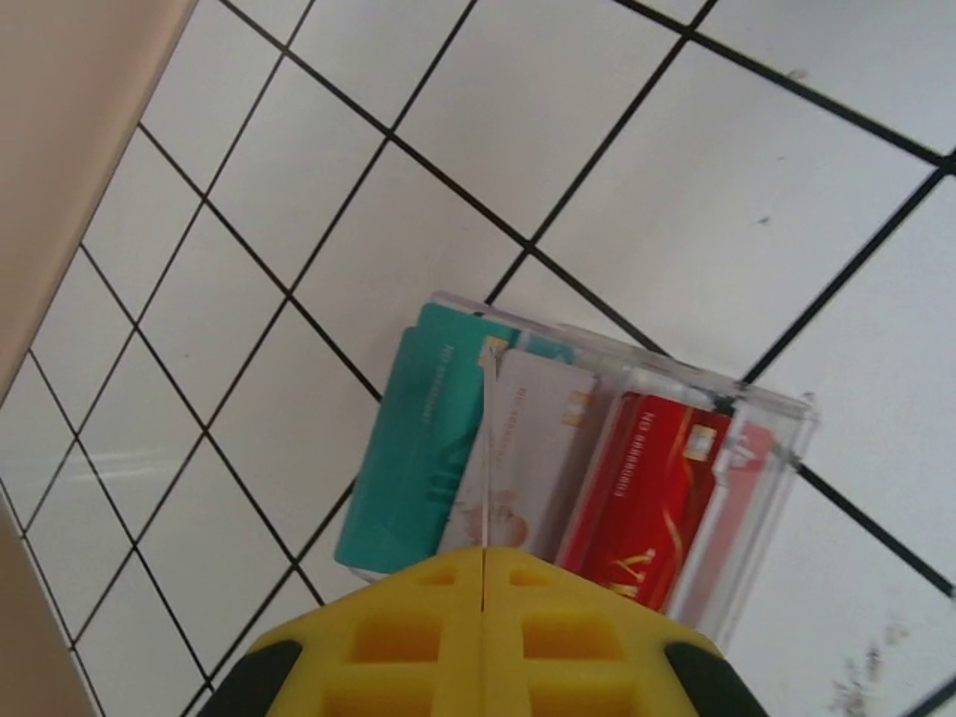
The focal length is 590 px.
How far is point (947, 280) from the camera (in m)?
0.178
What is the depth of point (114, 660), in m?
0.373
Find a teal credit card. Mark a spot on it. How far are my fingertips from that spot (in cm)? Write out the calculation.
Where the fingertips would meet: at (484, 577), depth ~ 9.4 cm
Teal credit card: at (429, 411), depth ~ 19.4 cm
Ahead = object depth - fingertip depth = 19.4 - 9.4 = 10.0 cm
Right of the fingertips ~ -1.6 cm
Down from the fingertips ~ -1.8 cm
Distance = sqrt(ahead**2 + right**2 + down**2) = sqrt(10.0**2 + (-1.6)**2 + (-1.8)**2) = 10.3 cm
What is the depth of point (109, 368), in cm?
39.7
